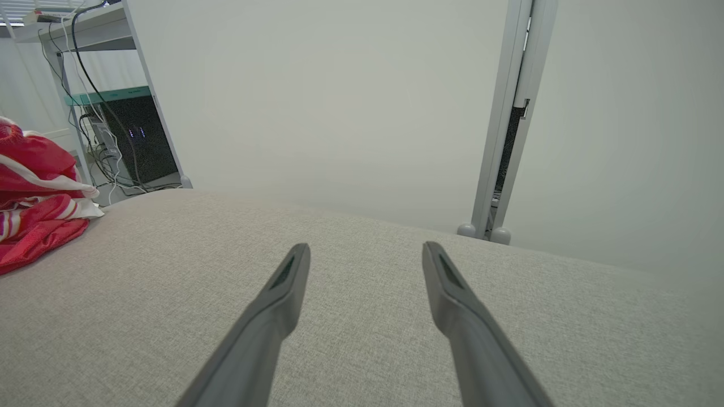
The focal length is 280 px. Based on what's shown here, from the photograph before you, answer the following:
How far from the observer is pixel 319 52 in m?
0.598

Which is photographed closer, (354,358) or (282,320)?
(282,320)

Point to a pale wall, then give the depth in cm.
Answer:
(317,96), 64.6 cm

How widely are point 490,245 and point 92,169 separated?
6.926ft

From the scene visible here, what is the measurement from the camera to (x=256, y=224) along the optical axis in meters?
0.391

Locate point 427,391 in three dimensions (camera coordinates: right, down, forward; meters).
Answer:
(0.042, 0.106, 0.176)

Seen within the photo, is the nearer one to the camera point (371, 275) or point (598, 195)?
point (371, 275)

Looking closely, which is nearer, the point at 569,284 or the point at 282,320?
the point at 282,320

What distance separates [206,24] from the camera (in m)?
0.676

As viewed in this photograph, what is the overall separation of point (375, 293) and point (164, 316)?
0.185m

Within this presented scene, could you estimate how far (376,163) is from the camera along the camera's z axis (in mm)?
661

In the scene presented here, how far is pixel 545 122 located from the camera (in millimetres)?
492

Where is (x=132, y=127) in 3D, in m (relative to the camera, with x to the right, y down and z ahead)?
(-1.237, -0.532, 1.480)

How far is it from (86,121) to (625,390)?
2.177 m

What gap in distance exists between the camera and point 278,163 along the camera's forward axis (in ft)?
2.588

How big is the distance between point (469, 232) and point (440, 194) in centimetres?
11.0

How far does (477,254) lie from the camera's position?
0.320 metres

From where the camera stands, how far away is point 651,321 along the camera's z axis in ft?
0.737
